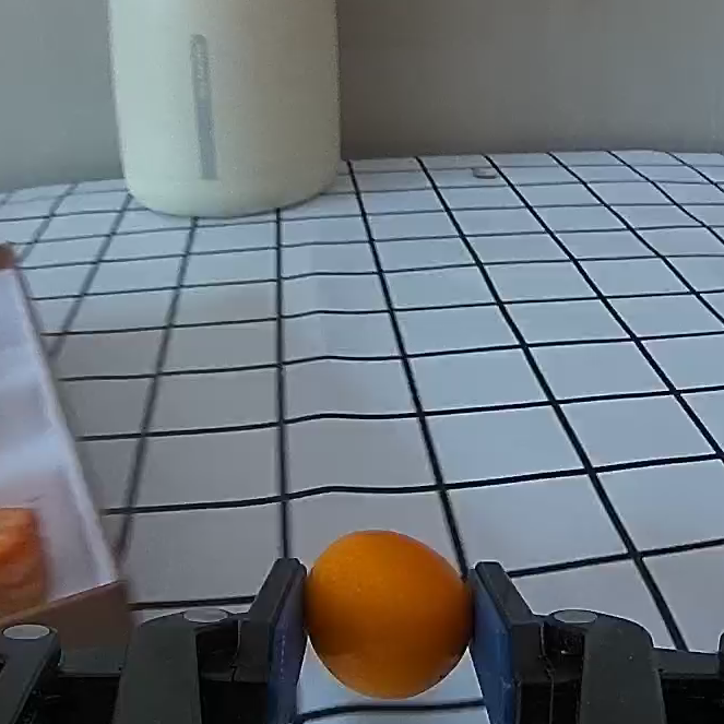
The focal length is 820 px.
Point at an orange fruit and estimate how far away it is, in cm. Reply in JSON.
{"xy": [387, 609], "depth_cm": 13.0}
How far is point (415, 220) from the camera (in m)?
0.440
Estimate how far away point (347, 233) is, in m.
0.424
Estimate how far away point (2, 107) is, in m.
0.505
